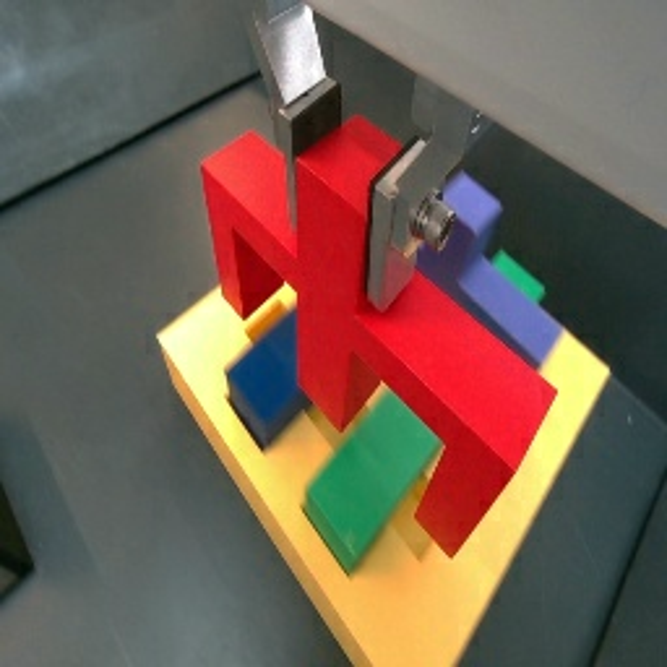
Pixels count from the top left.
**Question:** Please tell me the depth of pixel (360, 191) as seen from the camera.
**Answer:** 0.122 m.

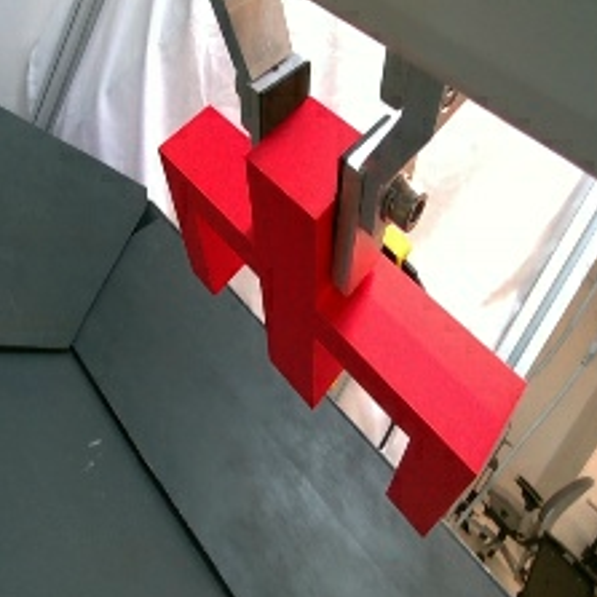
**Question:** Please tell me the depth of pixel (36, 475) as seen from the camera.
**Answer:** 0.362 m.

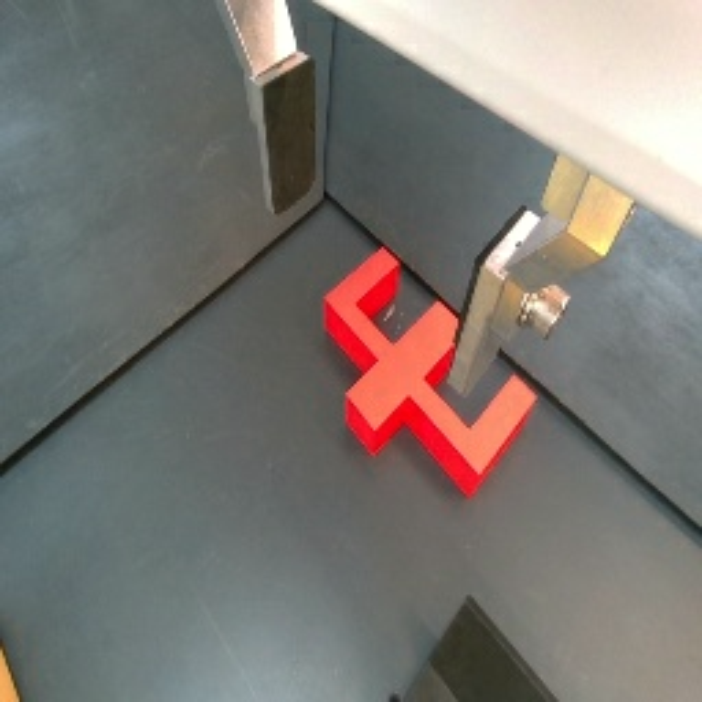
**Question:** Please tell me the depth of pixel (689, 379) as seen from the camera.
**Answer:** 0.286 m.

